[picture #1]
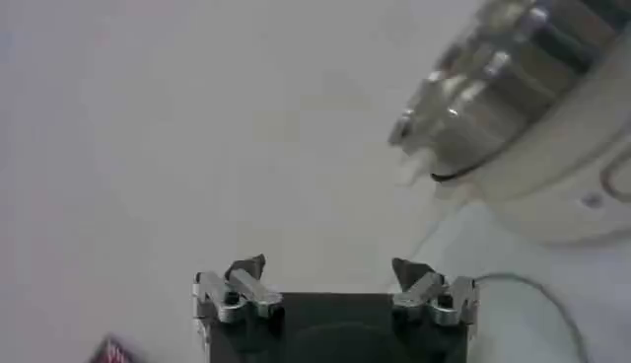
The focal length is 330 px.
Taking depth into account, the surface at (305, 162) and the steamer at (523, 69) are 49 centimetres apart.
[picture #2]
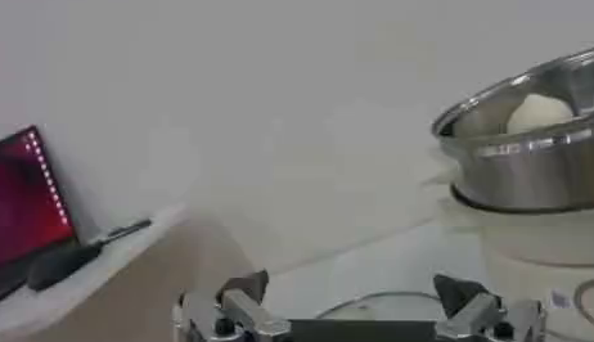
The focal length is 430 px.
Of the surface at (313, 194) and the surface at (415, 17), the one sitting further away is the surface at (313, 194).
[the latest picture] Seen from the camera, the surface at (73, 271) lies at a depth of 64 centimetres.
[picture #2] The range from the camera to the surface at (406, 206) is 77 centimetres.
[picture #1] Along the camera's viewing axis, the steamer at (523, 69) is 25 centimetres out.
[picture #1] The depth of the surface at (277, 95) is 69 centimetres.
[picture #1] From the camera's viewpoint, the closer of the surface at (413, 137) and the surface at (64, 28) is the surface at (413, 137).
